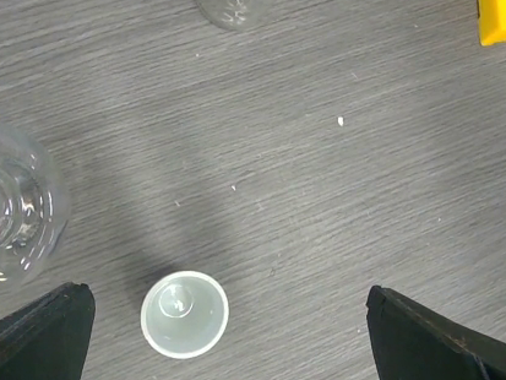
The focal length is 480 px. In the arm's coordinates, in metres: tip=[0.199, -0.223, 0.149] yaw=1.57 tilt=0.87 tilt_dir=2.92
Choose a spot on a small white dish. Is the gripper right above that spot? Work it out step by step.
Small white dish: pixel (184, 314)
Spot straight below the gripper: (180, 268)
Error right in the image ~ 0.004 m
Error up in the image ~ -0.026 m
Image right, in the arm's axes = (cos(yaw), sin(yaw)) = (cos(1.57), sin(1.57)) = (0.001, 1.000)
Image up, in the arm's axes = (-sin(yaw), cos(yaw)) = (-1.000, 0.001)
Move = error right * image right + error up * image up = 0.004 * (0.001, 1.000) + (-0.026) * (-1.000, 0.001) = (0.026, 0.004) m
New position = tip + move = (0.199, -0.223) + (0.026, 0.004) = (0.225, -0.219) m
Length of the move = sqrt(0.026**2 + 0.004**2) = 0.026 m
Lined up (within 0.02 m)? 0.026 >= 0.02, so no
